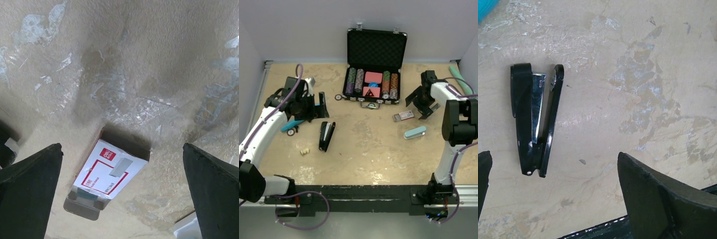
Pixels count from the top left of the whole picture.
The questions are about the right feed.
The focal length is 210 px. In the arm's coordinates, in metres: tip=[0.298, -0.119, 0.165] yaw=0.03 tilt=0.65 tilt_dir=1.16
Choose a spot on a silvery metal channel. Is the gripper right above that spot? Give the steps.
Silvery metal channel: pixel (538, 111)
Where the gripper would land: (526, 115)
Gap right in the picture ≈ 0.015 m
Gap up in the picture ≈ 0.005 m
Picture right, in the arm's axes = (cos(yaw), sin(yaw)) = (cos(0.03), sin(0.03)) = (1.000, 0.030)
Picture up, in the arm's axes = (-sin(yaw), cos(yaw)) = (-0.030, 1.000)
Move = gap right × picture right + gap up × picture up = 0.015 × (1.000, 0.030) + 0.005 × (-0.030, 1.000) = (0.015, 0.005) m
New position = tip + move = (0.298, -0.119) + (0.015, 0.005) = (0.313, -0.114) m
Length of the move = √(0.015² + 0.005²) = 0.016 m
Lined up (within 0.02 m)? 0.016 < 0.02, so yes
